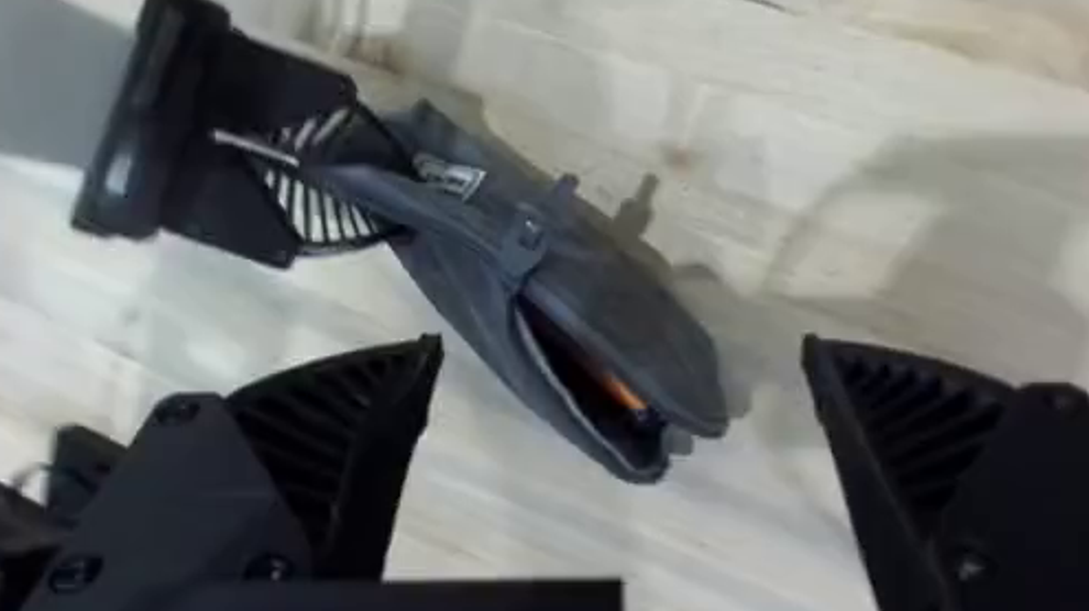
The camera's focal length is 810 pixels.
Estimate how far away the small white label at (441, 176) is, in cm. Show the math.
Actual span ≈ 3.0 cm
Edge pixels: (413, 168), (477, 186)
Span in the image = √((477 − 413)² + (186 − 168)²) = 66 px
Depth = focal length × actual span / span in the image = 810 × 3.0 / 66 = 36.8 cm
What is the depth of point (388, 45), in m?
0.449
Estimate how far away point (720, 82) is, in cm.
40.0
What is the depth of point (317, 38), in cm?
46.1
